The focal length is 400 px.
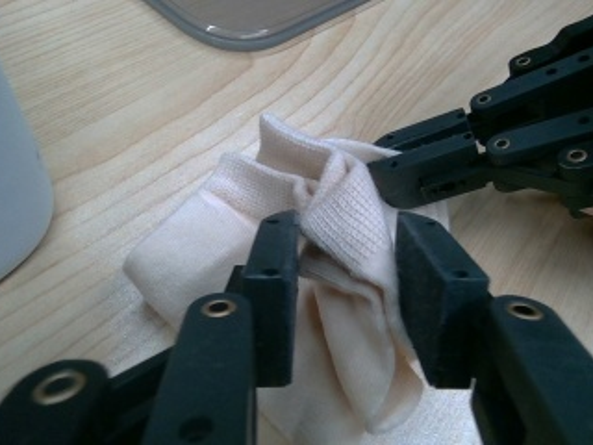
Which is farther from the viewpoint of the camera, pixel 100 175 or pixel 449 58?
pixel 449 58

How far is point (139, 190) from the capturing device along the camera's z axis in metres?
0.15

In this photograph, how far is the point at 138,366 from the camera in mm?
66

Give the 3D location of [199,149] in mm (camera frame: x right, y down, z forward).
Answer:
(-40, -30, 166)

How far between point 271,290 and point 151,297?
0.04 meters

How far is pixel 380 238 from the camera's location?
9.5cm

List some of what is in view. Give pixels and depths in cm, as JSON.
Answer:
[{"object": "cream knitted cloth sock", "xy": [336, 230], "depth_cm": 9.5}]

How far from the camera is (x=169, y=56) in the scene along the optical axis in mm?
192

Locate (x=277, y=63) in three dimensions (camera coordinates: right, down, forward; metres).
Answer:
(-0.010, -0.080, 0.203)

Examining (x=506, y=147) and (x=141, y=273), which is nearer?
(x=141, y=273)

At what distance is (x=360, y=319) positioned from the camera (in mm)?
96

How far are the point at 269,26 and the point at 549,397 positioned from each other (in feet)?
0.70

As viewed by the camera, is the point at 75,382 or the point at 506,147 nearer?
the point at 75,382

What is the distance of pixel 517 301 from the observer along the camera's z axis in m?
0.07

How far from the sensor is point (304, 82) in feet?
0.66

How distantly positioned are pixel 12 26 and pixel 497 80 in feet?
0.83

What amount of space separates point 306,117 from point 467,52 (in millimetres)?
128

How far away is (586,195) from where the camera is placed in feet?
0.39
